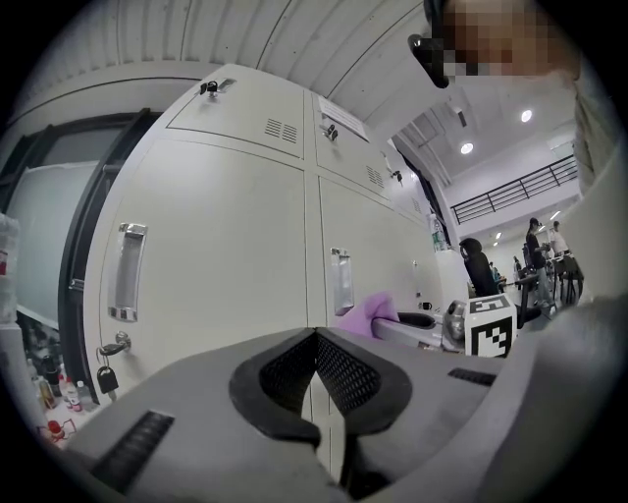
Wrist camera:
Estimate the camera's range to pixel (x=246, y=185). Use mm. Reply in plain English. Pixel (x=246, y=185) lies at roughly 193 millimeters from the camera.
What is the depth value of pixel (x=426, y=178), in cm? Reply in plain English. The depth of pixel (x=426, y=178) is 394.1 centimeters.
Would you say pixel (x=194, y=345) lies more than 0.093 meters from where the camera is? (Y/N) Y
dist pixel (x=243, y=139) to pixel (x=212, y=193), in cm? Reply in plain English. The real-world distance between pixel (x=243, y=139) and pixel (x=212, y=193) is approximately 12.8 centimeters.
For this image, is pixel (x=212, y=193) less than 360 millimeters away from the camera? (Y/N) Y
